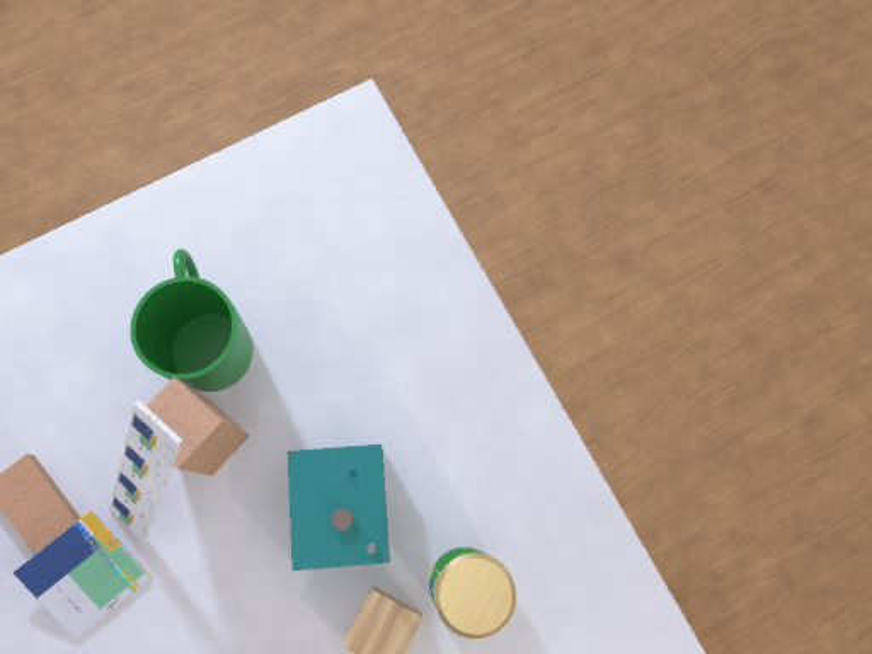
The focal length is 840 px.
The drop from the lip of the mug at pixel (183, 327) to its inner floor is 11 cm.
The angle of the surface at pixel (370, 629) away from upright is 90 deg.
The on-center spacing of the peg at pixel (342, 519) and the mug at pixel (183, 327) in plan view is 21 cm.
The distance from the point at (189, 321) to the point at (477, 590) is 38 cm.
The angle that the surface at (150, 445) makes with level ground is 58 deg.
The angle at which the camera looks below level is 77 deg.
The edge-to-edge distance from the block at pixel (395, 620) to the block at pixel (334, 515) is 2 cm.
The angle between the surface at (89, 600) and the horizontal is 18 deg.
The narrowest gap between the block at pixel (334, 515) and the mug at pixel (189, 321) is 9 cm.
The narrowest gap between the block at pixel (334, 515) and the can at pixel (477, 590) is 4 cm.
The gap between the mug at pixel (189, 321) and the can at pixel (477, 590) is 25 cm.
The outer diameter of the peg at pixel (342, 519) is 2 cm.
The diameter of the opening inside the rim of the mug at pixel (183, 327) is 8 cm.
